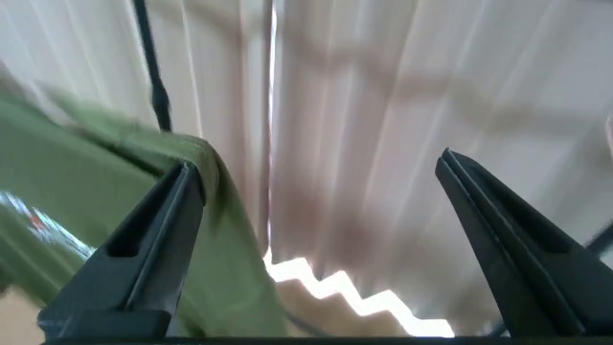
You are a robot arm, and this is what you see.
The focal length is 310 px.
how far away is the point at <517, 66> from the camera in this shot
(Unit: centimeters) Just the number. 49
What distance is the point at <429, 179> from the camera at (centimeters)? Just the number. 70
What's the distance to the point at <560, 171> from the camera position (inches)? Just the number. 24
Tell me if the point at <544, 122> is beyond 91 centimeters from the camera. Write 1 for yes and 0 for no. 0
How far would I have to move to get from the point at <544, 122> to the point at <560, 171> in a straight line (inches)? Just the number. 5
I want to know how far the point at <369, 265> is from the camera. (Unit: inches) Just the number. 39
